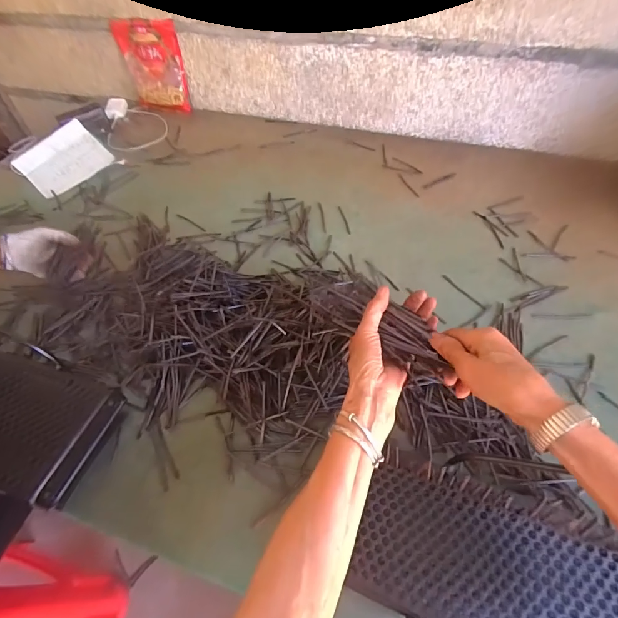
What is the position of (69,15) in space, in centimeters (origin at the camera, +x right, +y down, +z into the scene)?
(-69.1, -84.9, 105.6)

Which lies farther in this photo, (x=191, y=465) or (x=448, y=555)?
(x=191, y=465)

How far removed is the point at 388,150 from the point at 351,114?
16.5cm

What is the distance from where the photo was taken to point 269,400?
54.1 cm

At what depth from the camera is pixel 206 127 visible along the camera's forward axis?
1065 millimetres

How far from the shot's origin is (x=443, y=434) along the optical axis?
515 mm

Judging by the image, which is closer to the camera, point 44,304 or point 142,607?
point 44,304

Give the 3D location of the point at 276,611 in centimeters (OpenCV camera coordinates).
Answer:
(-2.3, 21.9, 26.4)

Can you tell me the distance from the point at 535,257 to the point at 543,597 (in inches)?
23.28

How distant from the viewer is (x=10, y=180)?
0.92 m

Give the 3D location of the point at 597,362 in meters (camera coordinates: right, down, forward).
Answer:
(0.458, 0.085, 0.581)

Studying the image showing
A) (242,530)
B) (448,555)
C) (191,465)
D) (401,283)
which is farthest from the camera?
(401,283)

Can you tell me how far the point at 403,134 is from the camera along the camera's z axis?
1.03 meters

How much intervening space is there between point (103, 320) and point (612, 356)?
2.785ft

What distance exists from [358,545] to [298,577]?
4.61 inches

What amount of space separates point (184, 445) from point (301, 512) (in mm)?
269

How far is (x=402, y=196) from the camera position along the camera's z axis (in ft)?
2.83

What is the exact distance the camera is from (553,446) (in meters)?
0.29

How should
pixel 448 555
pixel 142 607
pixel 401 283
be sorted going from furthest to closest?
pixel 142 607
pixel 401 283
pixel 448 555

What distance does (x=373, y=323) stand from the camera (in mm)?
412

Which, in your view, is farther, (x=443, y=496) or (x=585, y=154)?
(x=585, y=154)

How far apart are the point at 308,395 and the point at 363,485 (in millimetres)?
217

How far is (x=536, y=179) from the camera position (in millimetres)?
877
